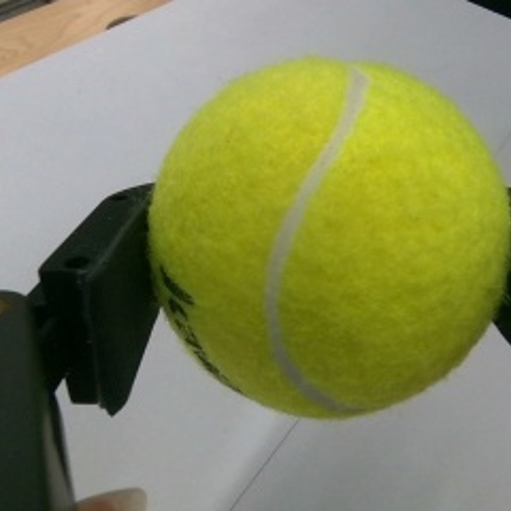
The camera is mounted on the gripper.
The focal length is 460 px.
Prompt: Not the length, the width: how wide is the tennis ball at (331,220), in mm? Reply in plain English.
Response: To grasp the tennis ball at (331,220), the gripper must open about 54mm.

